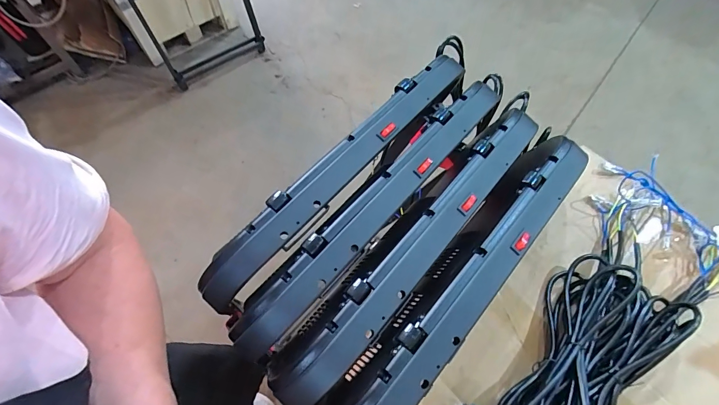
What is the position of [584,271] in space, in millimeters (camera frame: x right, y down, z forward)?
(298, 92, 483)

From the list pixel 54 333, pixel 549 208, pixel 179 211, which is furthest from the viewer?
pixel 179 211

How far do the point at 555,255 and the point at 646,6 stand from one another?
2.11m

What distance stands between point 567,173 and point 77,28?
7.554 ft

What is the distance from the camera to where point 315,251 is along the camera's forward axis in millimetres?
383

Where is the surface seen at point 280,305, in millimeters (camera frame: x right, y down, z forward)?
(-81, 105, 371)

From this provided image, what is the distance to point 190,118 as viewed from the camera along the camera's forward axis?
1.80m

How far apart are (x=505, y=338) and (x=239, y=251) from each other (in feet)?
1.12

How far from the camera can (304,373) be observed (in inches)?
13.64

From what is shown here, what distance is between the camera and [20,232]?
233 mm

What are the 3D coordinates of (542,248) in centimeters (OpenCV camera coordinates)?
(25.5, 6.4, 50.8)

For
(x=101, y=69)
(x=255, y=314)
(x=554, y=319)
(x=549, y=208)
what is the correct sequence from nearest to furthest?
(x=255, y=314), (x=549, y=208), (x=554, y=319), (x=101, y=69)

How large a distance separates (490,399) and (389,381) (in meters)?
0.17

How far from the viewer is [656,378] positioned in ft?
1.43

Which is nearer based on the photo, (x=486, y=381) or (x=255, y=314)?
(x=255, y=314)

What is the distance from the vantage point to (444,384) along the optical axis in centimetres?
42.8

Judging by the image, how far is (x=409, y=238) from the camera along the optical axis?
15.60 inches

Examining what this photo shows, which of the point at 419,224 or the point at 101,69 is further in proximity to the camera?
the point at 101,69

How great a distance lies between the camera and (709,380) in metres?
0.43

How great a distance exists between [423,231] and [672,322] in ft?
1.09

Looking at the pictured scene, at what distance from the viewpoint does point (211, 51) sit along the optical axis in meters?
2.06

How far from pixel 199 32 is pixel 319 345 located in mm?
2150

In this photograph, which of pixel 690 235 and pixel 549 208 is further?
pixel 690 235
